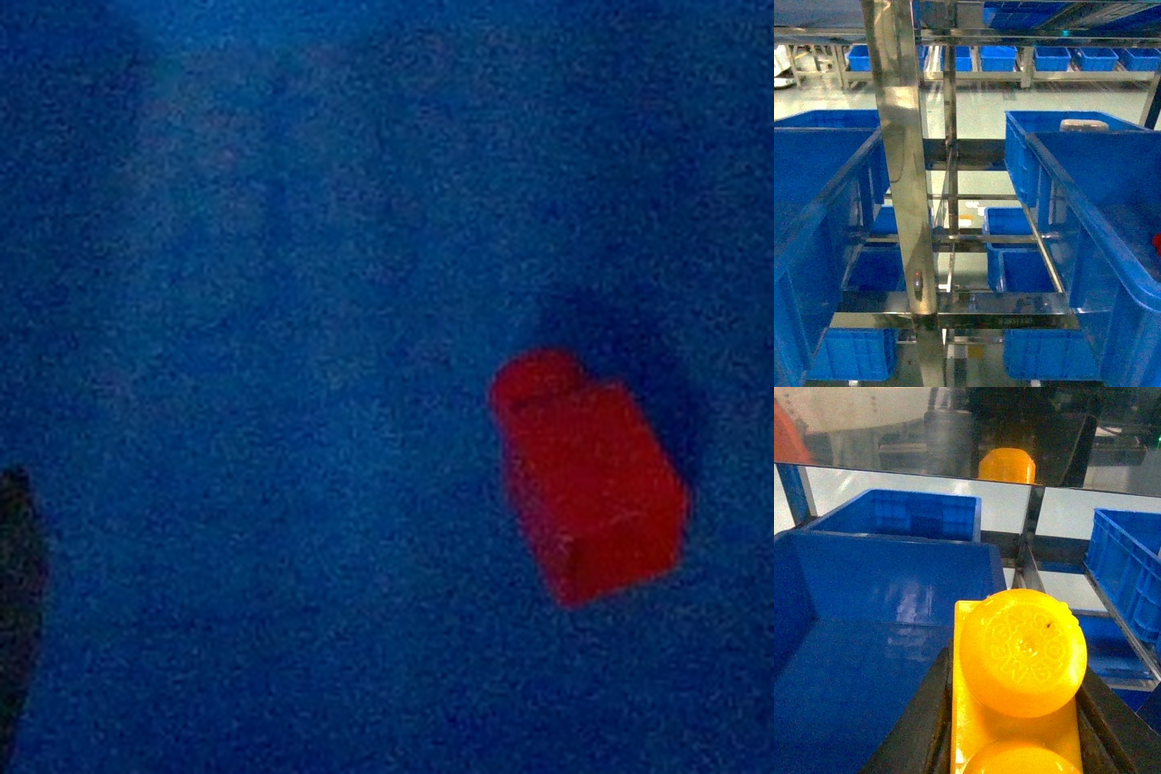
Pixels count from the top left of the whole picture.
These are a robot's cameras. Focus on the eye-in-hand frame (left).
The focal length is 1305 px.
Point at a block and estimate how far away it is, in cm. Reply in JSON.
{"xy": [587, 480], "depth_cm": 30.1}
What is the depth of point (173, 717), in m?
0.298
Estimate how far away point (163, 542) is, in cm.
32.9
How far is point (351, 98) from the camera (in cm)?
44.8
